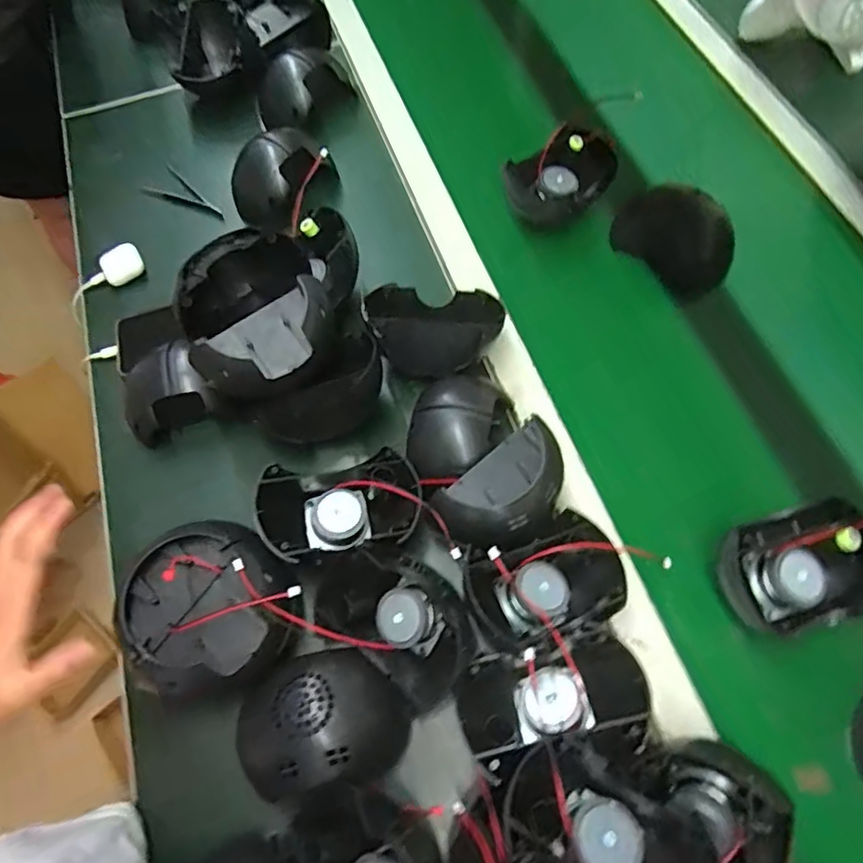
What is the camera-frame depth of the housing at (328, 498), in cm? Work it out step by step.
Edge pixels: (255, 516), (421, 490)
Real size across the view ≈ 14.3 cm
Size in the image = sqrt((421 - 255)^2 + (516 - 490)^2) = 168 px
Focal length ≈ 600 px
Depth = focal length * real size / size in the image = 600 * 14.3 / 168 = 51.1 cm
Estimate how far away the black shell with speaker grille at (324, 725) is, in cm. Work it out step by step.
Edge pixels: (237, 725), (410, 725)
Real size across the view ≈ 12.9 cm
Size in the image = 410 - 237 = 173 px
Depth = focal length * real size / size in the image = 600 * 12.9 / 173 = 44.7 cm
